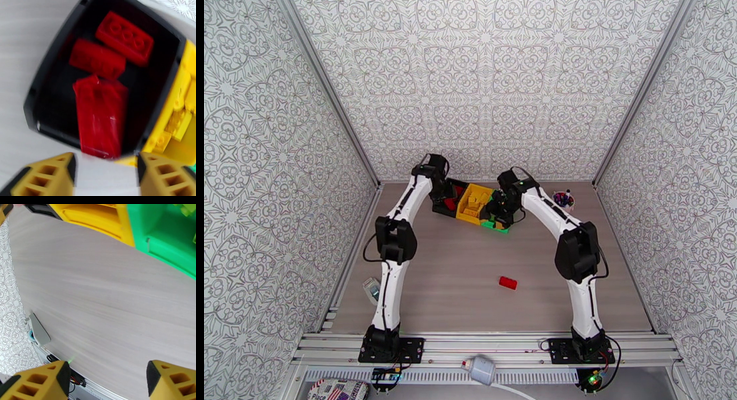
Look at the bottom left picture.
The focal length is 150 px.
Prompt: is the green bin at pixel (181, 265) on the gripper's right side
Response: Yes

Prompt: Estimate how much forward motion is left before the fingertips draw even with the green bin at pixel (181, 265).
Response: 6.7 centimeters

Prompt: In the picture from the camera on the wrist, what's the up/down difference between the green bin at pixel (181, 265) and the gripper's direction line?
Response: Up by 5.3 centimeters

